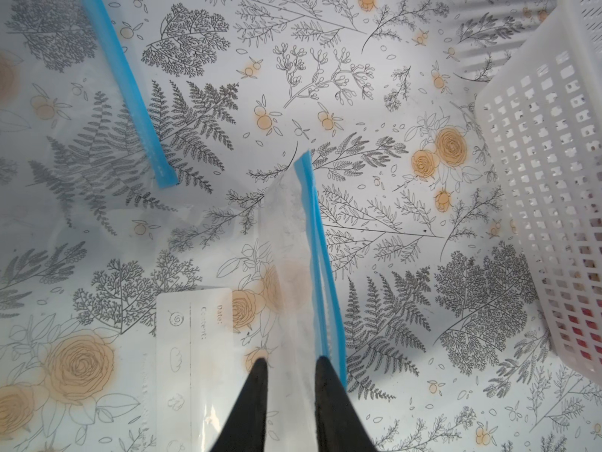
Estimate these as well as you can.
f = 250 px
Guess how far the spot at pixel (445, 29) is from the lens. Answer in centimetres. approx. 28.3 cm
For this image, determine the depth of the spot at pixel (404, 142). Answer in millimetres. approx. 251 mm
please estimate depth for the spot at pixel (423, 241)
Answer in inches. approx. 9.7 in
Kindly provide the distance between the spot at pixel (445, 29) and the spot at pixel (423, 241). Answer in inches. approx. 8.7 in
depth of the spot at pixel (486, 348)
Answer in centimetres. approx. 25.2 cm
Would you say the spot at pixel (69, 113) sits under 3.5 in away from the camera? no
